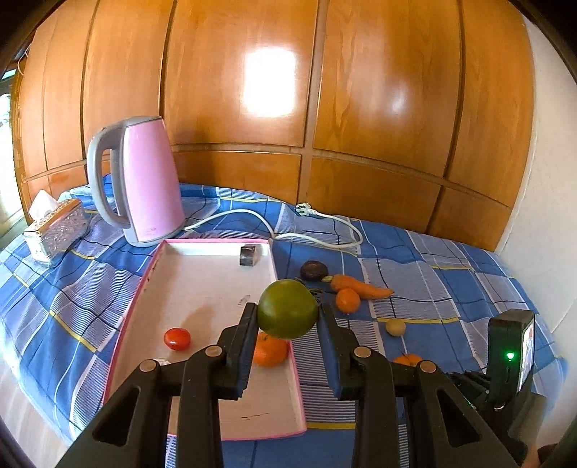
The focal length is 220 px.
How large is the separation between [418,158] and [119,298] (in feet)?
2.257

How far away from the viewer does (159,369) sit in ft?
0.214

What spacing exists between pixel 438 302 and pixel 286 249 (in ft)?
0.978

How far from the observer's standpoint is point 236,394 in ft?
0.211

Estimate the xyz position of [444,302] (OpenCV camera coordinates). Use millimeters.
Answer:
(286, 93, 319)

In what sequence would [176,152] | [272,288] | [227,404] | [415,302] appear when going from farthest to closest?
[176,152], [415,302], [227,404], [272,288]

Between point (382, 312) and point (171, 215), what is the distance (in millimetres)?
410

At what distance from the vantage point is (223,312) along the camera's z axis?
0.272m

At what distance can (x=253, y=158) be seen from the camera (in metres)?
0.499

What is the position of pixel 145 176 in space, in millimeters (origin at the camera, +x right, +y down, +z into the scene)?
(-243, -129, 312)

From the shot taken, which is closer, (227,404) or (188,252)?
(227,404)

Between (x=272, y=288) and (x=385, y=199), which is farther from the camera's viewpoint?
(x=385, y=199)

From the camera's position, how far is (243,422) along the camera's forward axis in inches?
6.25

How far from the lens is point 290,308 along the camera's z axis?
10.8 centimetres

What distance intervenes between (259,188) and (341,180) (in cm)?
20.5

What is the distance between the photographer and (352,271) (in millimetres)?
375

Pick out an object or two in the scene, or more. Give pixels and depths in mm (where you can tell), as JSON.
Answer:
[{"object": "pink kettle", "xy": [139, 180], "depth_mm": 306}, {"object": "round green fruit", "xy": [287, 308], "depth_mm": 108}, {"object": "pink-rimmed tray", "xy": [202, 288], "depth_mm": 302}, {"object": "red tomato", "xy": [177, 338], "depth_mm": 205}, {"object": "silver tissue box", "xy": [54, 226]}]

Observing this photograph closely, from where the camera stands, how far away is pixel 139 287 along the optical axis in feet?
0.796
